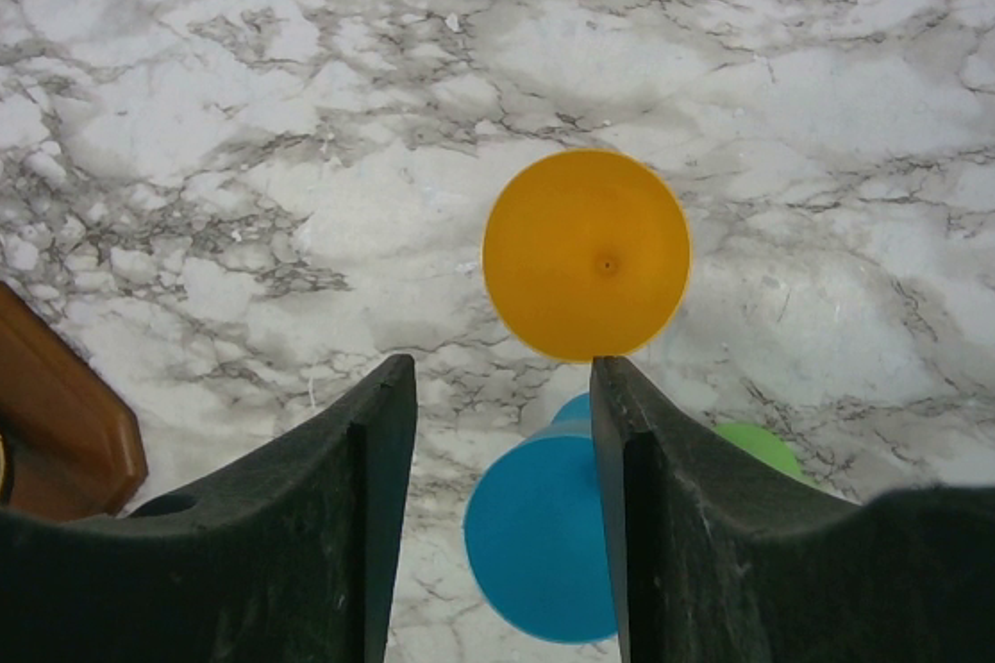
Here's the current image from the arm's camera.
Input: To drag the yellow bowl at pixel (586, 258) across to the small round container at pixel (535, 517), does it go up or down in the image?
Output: down
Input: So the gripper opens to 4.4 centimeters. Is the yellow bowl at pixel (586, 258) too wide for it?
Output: Yep
